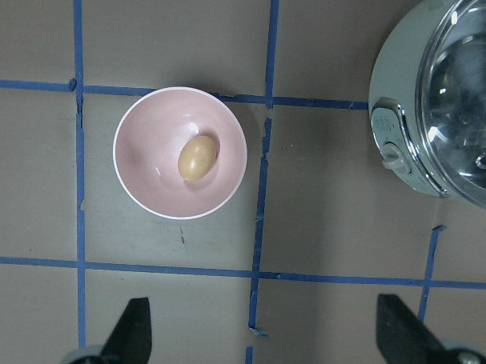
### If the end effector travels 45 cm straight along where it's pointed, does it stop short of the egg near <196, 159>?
no

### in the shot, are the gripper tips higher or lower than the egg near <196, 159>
In the shot, the gripper tips appear lower than the egg near <196, 159>.

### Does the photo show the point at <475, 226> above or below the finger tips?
The point at <475, 226> appears above the finger tips in the photo.

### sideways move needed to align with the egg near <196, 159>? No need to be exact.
From here, 2 in to the left.

